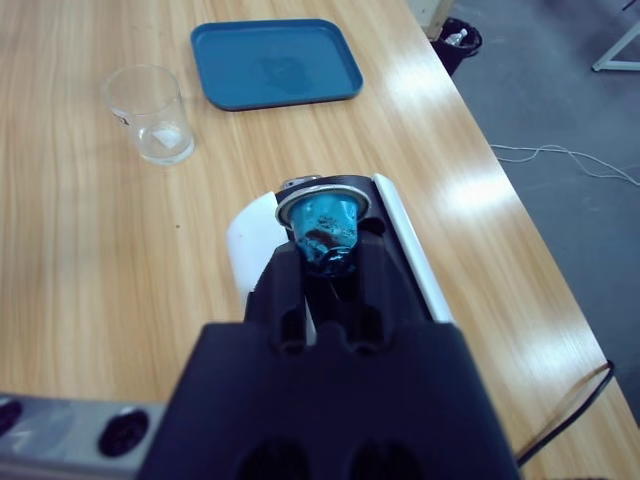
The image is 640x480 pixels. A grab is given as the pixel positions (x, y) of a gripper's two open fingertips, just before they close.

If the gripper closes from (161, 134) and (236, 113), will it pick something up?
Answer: No

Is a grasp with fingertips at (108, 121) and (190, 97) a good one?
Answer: Yes

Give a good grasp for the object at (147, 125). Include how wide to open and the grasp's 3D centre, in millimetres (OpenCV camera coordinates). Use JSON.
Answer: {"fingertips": [[107, 120], [191, 98]], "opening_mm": 90, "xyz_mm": [-196, -161, 326]}

